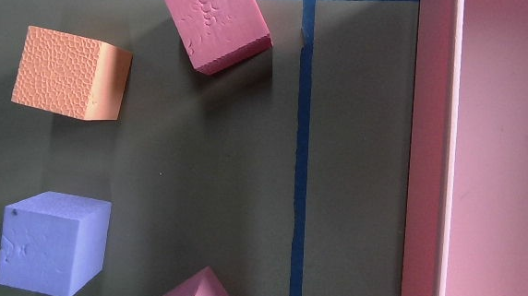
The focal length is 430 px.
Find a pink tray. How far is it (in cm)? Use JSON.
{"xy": [465, 264], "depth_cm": 33.2}
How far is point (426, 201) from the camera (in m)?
0.28
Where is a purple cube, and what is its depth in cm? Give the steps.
Pixel: (54, 231)
Opposite edges: (2, 236), (104, 252)
Size in the image = √((104 - 2)² + (252 - 236)²) = 103 px
Real size ≈ 8.1 cm
Distance = focal length × real size / size in the image = 430 × 8.1 / 103 = 33.8 cm
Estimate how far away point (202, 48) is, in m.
0.31
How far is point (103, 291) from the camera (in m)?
0.37
